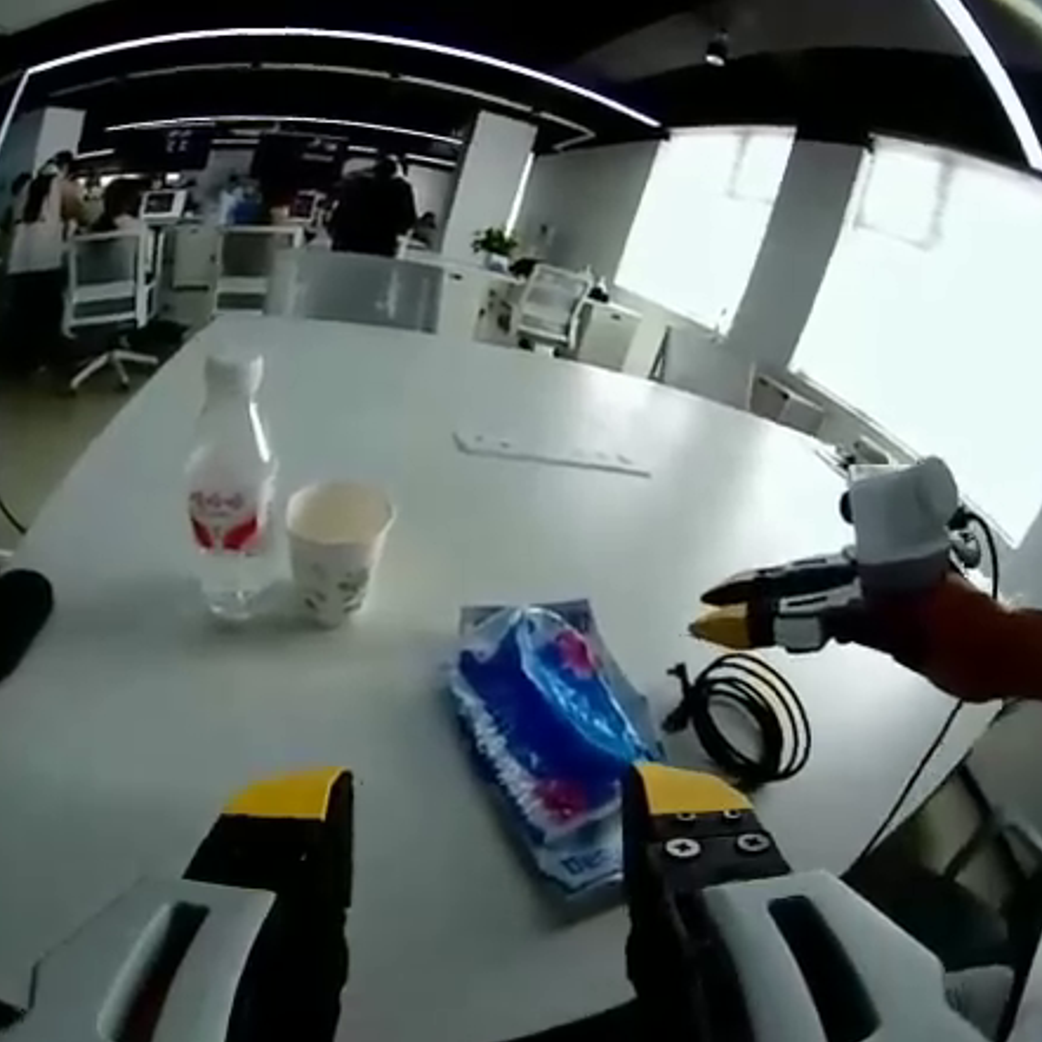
In a mirror-image copy of the picture, is the blue tissue pack farther right than the paper cup?
Answer:
No.
Assuming grippers parked at each side edge of the image and the closer one picks things up, will the left gripper pick up the paper cup?
Answer:
Yes.
A caption banner slides in from one edge of the photo. From which edge, bottom or top, must it come to cover the paper cup before the blue tissue pack?
Answer:
Top.
